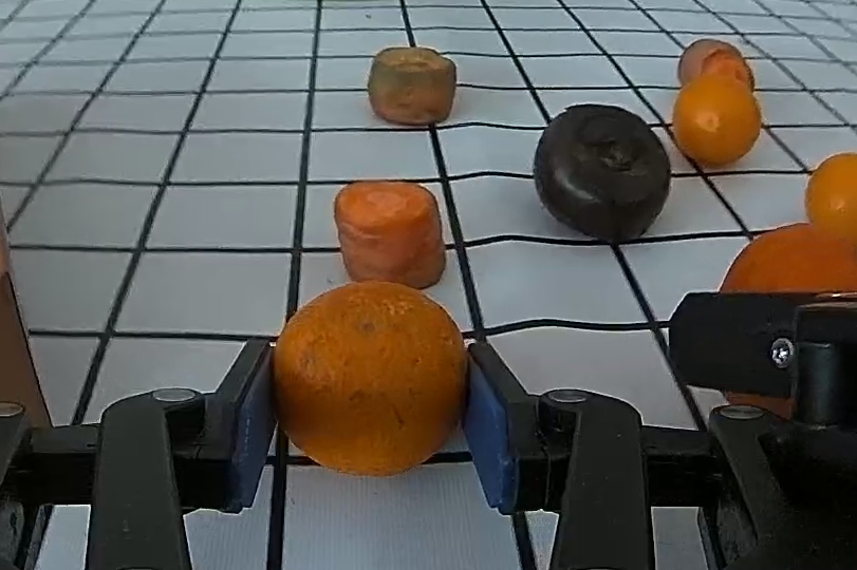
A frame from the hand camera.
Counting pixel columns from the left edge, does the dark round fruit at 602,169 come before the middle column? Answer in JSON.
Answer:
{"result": "no"}
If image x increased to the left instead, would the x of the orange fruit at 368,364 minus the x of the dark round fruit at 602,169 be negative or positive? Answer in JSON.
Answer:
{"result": "positive"}
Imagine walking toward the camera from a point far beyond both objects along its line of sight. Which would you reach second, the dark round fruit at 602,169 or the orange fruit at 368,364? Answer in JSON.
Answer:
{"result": "the orange fruit"}
